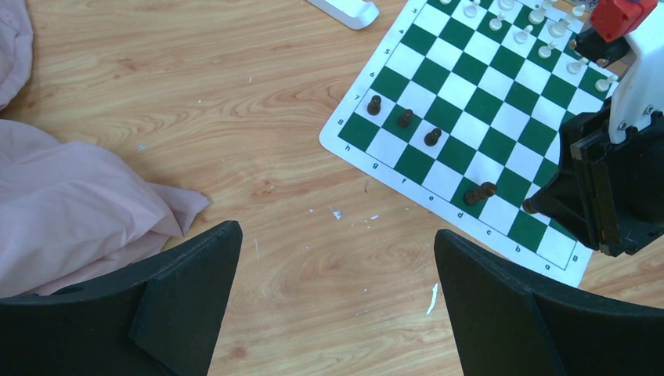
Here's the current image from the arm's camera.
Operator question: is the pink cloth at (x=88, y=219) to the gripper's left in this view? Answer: yes
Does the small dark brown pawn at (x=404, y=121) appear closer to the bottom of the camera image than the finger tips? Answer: No.
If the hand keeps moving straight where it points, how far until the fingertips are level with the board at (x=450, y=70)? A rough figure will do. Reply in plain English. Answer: Approx. 31cm.
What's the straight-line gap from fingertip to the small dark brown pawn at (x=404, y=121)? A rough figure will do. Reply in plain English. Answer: Around 27cm, I'd say.
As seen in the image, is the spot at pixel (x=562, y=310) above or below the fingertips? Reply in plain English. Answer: In the image, the spot at pixel (x=562, y=310) is below the fingertips.
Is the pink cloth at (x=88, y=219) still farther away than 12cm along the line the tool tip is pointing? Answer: no
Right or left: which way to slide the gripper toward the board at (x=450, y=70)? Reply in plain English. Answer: The answer is right.
